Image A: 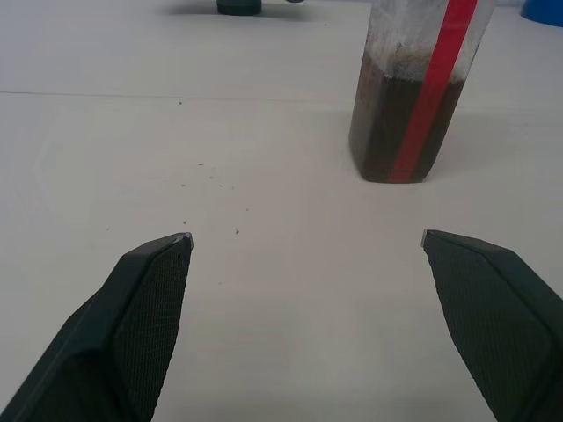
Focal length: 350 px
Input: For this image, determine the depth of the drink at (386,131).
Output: 7.3 inches.
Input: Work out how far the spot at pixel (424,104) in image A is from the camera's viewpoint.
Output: 6.9 inches.
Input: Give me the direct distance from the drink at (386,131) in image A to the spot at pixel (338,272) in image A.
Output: 3.3 inches.
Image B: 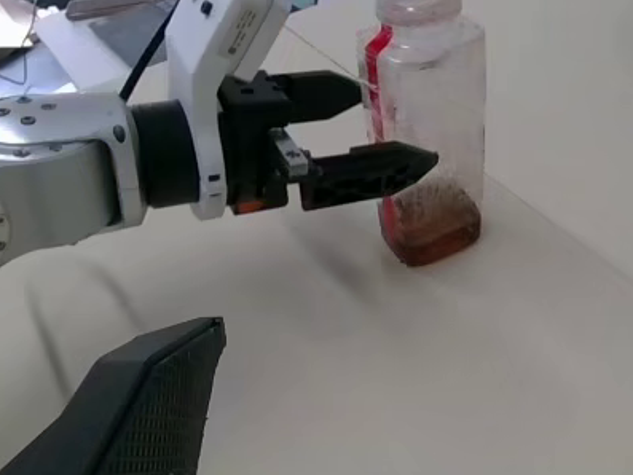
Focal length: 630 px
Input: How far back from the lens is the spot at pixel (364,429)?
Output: 11.4 inches.
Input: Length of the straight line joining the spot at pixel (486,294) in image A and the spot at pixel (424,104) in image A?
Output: 5.0 inches.
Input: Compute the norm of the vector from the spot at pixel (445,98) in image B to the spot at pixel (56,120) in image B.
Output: 7.0 inches.
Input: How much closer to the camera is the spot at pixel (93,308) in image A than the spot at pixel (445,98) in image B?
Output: 9.8 inches.
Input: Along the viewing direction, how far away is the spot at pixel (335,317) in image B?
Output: 13.6 inches.
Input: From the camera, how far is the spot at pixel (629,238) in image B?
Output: 14.1 inches.
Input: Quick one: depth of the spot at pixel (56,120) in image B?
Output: 11.1 inches.
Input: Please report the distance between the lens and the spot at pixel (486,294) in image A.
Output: 2.9 inches.
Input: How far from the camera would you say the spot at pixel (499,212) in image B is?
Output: 15.4 inches.
